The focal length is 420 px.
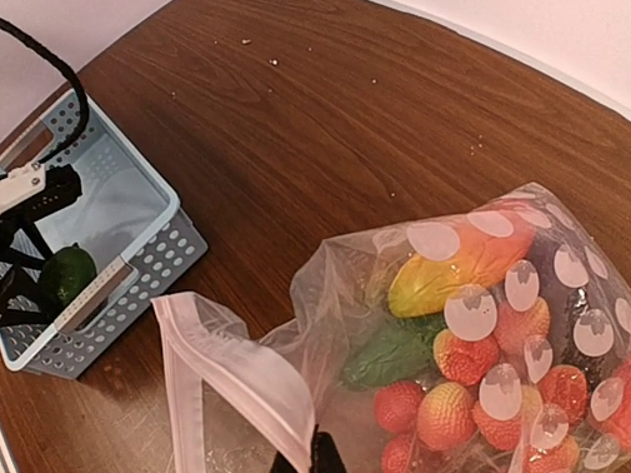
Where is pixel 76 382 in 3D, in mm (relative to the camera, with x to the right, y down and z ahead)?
(-227, 141, 346)

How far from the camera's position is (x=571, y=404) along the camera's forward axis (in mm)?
211

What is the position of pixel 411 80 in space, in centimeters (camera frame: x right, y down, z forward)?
(10.6, -16.9, 43.5)

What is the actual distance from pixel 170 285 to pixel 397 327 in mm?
211

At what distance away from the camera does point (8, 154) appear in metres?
0.419

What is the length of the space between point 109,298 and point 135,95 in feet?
1.146

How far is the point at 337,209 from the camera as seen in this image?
1.232 feet

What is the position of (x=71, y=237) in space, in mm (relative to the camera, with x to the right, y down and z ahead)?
(-279, 2, 431)

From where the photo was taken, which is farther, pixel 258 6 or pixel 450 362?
pixel 258 6

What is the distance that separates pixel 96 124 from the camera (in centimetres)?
48.6

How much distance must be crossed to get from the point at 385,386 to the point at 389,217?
0.505 feet

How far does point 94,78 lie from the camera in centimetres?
60.7

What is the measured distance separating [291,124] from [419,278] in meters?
0.252

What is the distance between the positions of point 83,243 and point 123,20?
1.605 feet

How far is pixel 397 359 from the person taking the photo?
25.9cm

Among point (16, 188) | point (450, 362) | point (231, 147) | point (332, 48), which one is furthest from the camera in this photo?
point (332, 48)

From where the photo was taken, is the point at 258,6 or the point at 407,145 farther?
the point at 258,6

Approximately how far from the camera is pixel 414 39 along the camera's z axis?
0.470 metres

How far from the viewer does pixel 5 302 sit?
0.268 m

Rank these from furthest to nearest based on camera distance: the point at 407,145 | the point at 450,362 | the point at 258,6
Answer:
the point at 258,6 → the point at 407,145 → the point at 450,362

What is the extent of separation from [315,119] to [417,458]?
0.335 metres

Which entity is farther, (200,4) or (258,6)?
(200,4)

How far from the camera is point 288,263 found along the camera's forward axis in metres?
0.360
